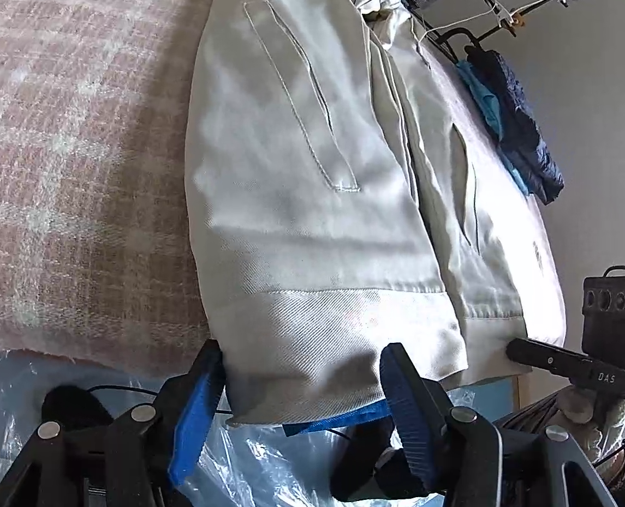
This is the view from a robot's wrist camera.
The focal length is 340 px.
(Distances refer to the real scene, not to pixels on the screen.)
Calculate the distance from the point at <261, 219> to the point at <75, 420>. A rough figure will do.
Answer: roughly 14 inches
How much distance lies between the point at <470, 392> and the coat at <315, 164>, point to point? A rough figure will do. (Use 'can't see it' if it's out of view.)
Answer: roughly 35 inches
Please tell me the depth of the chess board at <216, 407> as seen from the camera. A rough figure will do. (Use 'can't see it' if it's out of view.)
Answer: can't see it
